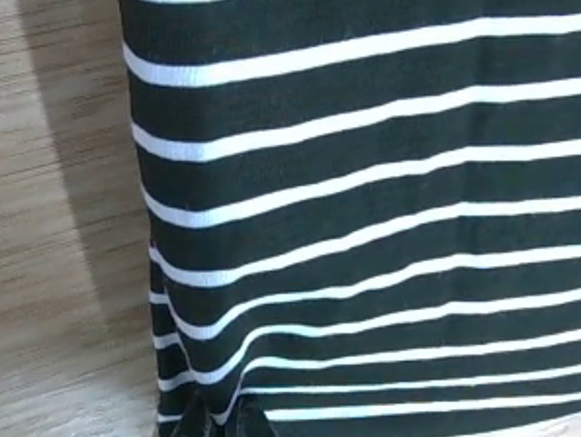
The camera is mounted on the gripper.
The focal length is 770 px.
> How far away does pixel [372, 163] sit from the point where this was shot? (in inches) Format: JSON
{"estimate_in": 4.8}
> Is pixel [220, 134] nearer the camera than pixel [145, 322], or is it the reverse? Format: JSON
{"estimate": "pixel [220, 134]"}
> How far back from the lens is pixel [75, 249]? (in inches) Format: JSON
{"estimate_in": 4.9}
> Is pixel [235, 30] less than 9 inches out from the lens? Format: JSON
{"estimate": true}
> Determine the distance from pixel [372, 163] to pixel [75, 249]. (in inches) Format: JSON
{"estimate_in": 1.9}
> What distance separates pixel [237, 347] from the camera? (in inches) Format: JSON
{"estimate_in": 5.0}
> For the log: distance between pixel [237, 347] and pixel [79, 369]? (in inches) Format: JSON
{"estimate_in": 1.2}
